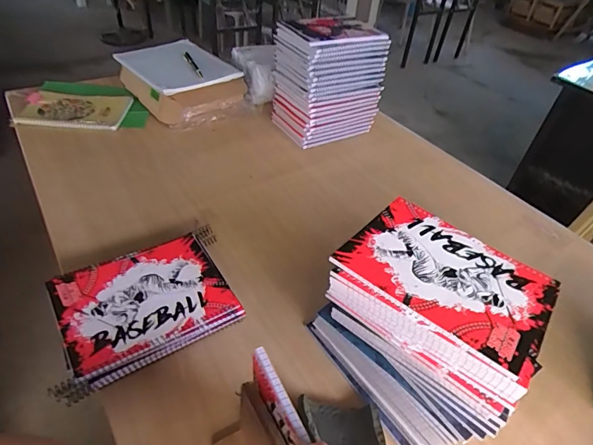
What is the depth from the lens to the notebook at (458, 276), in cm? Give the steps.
Opposite edges: (339, 247), (538, 354)
Physical size across the view ≈ 23.8 cm
Size in pixels = √((538 − 339)² + (354 − 247)²) = 226 px
Focal length ≈ 390 px
Depth = focal length × physical size / size in pixels = 390 × 23.8 / 226 = 41.1 cm
